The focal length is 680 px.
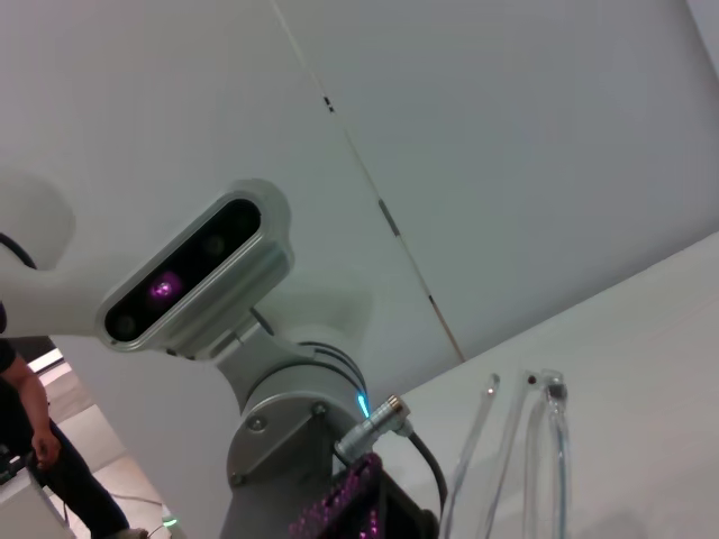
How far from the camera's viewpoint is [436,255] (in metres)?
0.735

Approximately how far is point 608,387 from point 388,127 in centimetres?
33.0

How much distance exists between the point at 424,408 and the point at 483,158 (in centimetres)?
26.8

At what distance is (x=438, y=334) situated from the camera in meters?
0.756

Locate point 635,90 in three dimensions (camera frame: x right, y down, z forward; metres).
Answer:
(0.279, -0.188, 0.714)

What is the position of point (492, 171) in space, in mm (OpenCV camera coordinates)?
(133, -106, 720)

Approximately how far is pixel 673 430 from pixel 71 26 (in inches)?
24.56

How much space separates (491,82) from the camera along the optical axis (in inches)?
27.48

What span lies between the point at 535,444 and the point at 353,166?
329mm

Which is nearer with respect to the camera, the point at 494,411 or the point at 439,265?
the point at 494,411

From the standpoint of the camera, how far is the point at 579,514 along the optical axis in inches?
17.43

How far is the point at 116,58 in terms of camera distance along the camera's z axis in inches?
25.95

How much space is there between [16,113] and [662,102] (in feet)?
2.133

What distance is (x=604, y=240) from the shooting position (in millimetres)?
749

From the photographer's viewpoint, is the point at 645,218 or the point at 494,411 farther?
the point at 645,218

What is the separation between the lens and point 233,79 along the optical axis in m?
0.673

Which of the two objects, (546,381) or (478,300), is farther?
(478,300)

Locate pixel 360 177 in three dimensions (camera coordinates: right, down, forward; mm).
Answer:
(-7, -97, 707)

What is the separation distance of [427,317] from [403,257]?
0.073m

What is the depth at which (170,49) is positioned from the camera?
662 mm

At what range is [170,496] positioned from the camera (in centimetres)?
77.0
